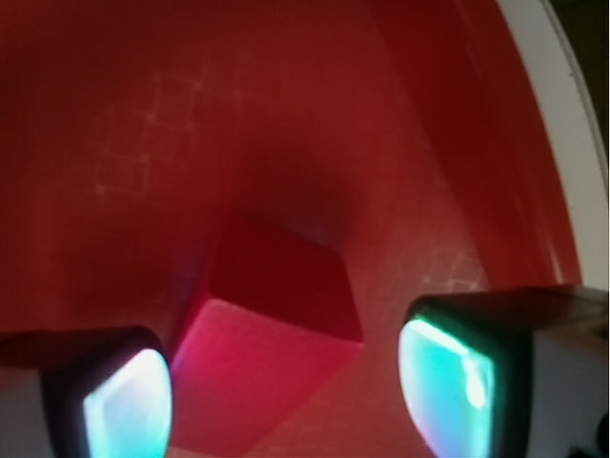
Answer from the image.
The distance between the camera and the spot at pixel (310, 65) comes out to 2.8 inches.
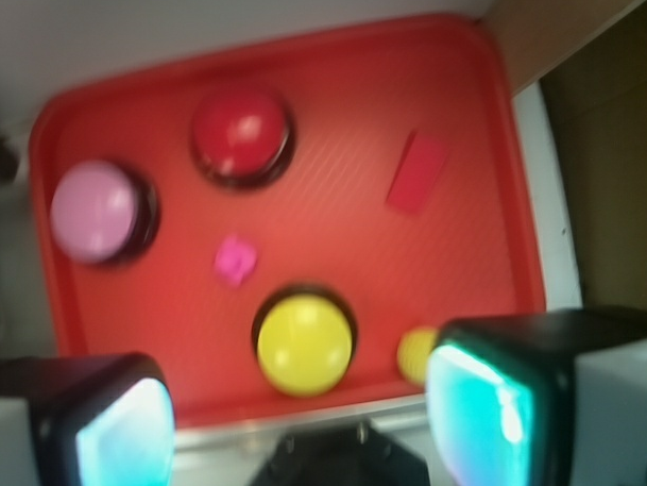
The distance between the camera and the spot at pixel (292, 368) comes out to 10.4 inches.
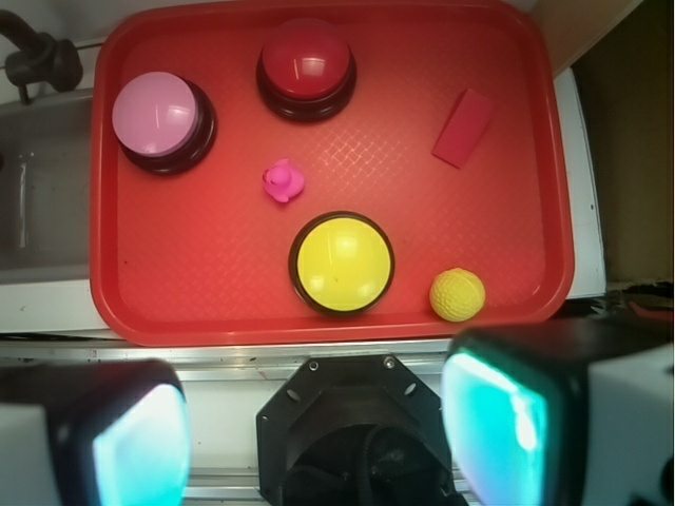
The distance between the camera and the spot at pixel (373, 37) comes out to 12.6 inches.
